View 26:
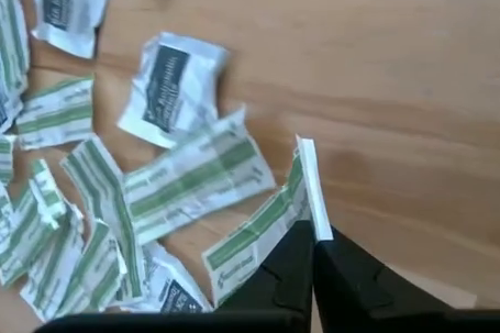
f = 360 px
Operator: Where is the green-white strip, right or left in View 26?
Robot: left
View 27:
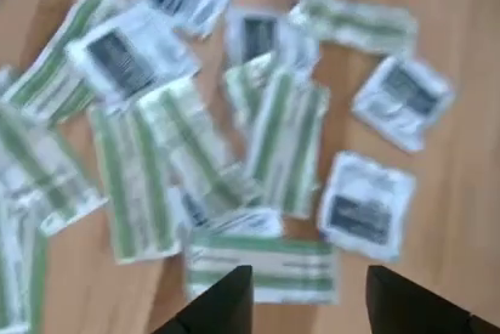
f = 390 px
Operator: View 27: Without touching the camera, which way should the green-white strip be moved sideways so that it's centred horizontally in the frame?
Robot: right
